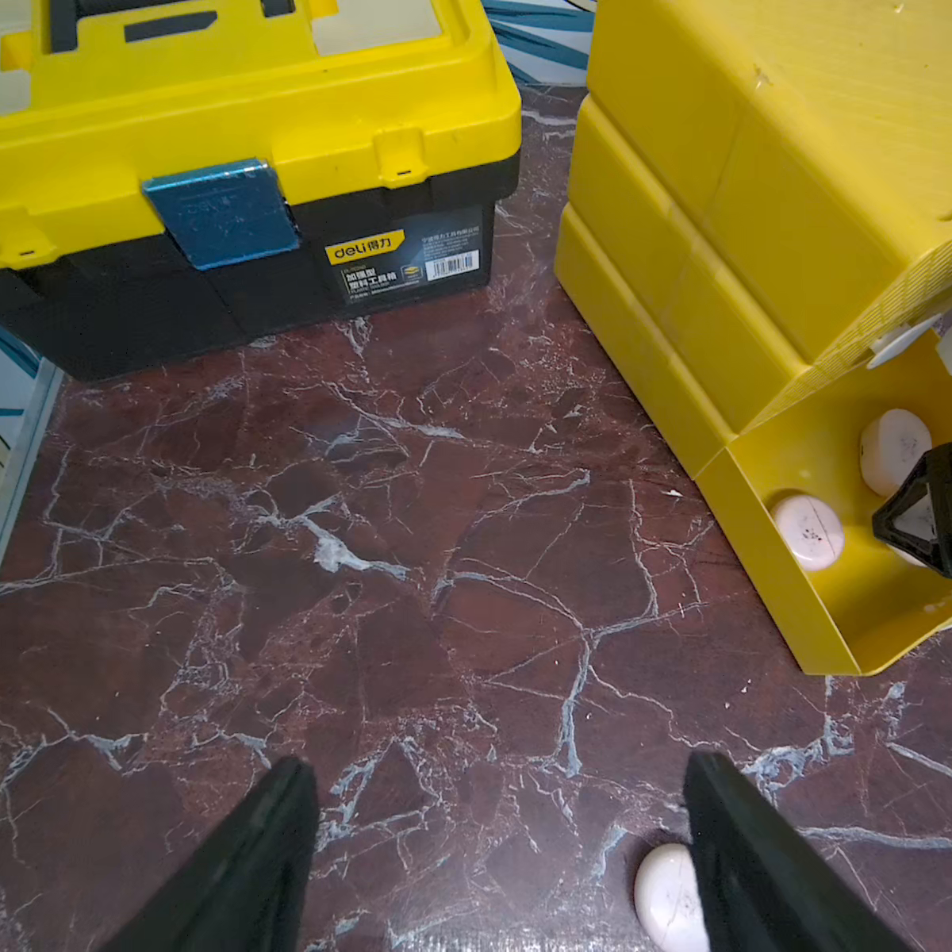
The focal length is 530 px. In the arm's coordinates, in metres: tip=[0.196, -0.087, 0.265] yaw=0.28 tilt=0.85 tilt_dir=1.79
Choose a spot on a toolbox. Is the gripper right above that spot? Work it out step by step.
Toolbox: pixel (154, 183)
Where the gripper would land: (470, 719)
Offset right in the image ~ -0.172 m
Offset up in the image ~ 0.246 m
Image right, in the arm's axes = (cos(yaw), sin(yaw)) = (cos(0.28), sin(0.28)) = (0.961, 0.276)
Image up, in the arm's axes = (-sin(yaw), cos(yaw)) = (-0.276, 0.961)
Move = offset right * image right + offset up * image up = -0.172 * (0.961, 0.276) + 0.246 * (-0.276, 0.961) = (-0.233, 0.189) m
New position = tip + move = (0.196, -0.087) + (-0.233, 0.189) = (-0.037, 0.102) m
Distance to move = sqrt((-0.233)**2 + 0.189**2) = 0.300 m
Lined up (within 0.02 m)? 0.300 >= 0.02, so no
